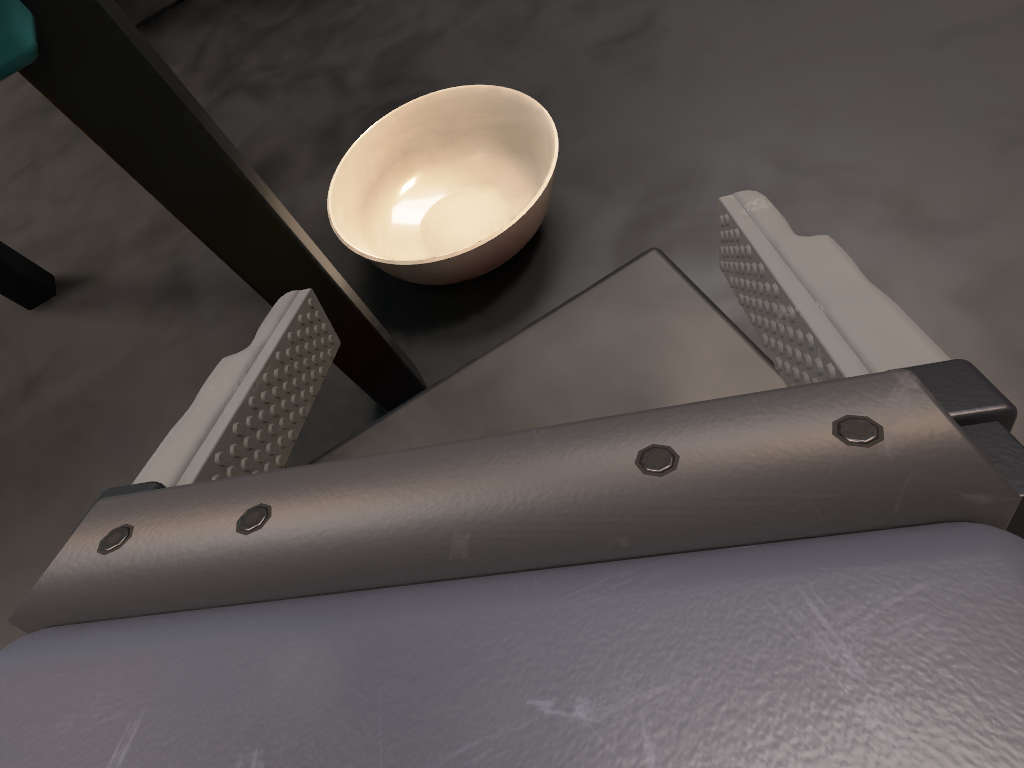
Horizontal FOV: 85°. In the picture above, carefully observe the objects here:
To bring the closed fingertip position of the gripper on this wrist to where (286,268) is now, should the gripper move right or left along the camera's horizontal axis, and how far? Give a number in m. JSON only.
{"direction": "left", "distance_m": 0.078}

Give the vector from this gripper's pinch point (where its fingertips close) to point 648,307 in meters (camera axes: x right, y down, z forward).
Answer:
(0.054, 0.000, 0.062)

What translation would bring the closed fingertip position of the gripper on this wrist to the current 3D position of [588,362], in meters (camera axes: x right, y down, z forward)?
(0.030, 0.021, 0.058)

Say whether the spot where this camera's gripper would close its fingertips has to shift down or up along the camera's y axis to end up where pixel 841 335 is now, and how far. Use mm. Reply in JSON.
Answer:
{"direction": "down", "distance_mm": 22}

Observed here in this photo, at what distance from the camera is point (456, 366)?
299 millimetres

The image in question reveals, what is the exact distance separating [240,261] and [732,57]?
1.095 ft

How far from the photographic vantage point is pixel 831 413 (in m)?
0.061

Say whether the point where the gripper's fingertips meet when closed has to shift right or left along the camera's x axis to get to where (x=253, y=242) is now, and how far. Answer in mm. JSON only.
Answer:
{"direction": "left", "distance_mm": 83}

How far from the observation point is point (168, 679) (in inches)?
2.15

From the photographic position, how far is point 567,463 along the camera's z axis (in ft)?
0.212

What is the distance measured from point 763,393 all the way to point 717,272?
24.0 centimetres

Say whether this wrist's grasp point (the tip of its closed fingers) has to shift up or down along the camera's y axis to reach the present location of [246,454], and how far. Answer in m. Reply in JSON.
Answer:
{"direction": "down", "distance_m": 0.044}

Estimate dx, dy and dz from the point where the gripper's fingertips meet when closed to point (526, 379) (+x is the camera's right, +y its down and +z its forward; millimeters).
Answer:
(6, 28, 61)

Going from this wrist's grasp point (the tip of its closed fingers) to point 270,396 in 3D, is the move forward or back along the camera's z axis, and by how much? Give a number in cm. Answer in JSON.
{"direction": "back", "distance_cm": 2.6}

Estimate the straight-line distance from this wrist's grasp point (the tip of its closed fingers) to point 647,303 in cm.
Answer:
8.3

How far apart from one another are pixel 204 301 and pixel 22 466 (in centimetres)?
14.8

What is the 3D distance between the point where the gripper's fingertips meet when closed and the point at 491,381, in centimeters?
7.1

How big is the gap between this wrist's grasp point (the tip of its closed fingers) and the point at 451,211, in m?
0.209

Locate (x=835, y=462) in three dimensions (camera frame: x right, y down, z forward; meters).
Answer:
(0.033, 0.008, 0.056)

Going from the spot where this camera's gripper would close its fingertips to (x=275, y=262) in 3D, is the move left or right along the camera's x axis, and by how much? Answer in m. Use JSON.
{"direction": "left", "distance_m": 0.080}
